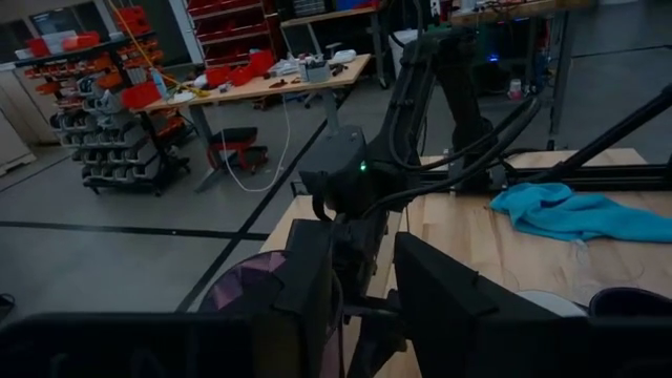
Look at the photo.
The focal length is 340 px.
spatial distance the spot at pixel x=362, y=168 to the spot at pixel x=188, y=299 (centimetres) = 197
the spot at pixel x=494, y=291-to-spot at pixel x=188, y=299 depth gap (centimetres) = 189
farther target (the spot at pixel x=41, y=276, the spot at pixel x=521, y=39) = spot at pixel x=521, y=39
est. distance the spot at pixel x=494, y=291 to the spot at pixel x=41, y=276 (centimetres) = 322
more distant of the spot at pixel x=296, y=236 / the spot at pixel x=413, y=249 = spot at pixel x=296, y=236
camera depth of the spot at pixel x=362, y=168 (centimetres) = 31
